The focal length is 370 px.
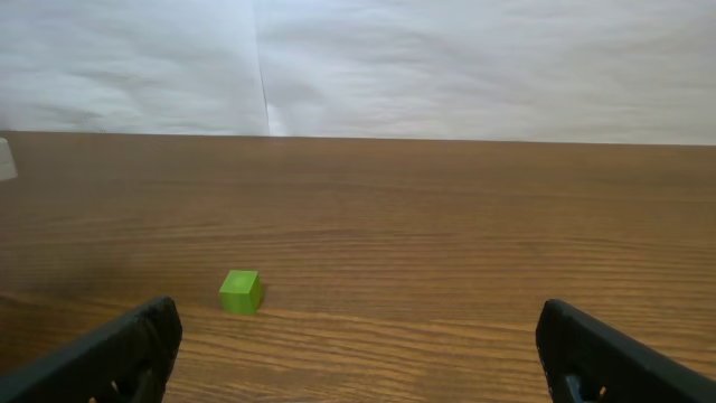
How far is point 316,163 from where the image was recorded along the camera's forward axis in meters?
0.553

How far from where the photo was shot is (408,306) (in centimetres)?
32.1

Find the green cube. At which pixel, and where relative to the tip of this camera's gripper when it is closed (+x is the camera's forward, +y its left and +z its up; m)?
[242,292], offset (0.205, 0.095, -0.042)

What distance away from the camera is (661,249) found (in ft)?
1.231

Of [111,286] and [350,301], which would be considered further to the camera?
[111,286]

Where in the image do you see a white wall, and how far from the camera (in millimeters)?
[470, 67], 552 millimeters

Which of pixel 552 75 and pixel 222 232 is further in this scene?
pixel 552 75

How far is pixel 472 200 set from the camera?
0.460 metres

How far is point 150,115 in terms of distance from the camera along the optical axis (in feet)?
2.158

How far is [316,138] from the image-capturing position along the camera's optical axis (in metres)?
0.634

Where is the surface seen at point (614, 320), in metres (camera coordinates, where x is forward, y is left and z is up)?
(0.302, -0.215, -0.096)

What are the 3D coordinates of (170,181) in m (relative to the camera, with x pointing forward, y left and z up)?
(0.520, 0.264, 0.033)

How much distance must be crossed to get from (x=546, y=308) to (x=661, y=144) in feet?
2.192

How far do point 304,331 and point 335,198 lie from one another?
20.6 centimetres

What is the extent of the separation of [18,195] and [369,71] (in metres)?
0.525

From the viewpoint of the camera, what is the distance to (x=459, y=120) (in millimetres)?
599

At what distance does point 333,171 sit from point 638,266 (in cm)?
37.1

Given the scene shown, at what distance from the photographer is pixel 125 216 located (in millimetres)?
449

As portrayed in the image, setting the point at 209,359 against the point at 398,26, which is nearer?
the point at 209,359
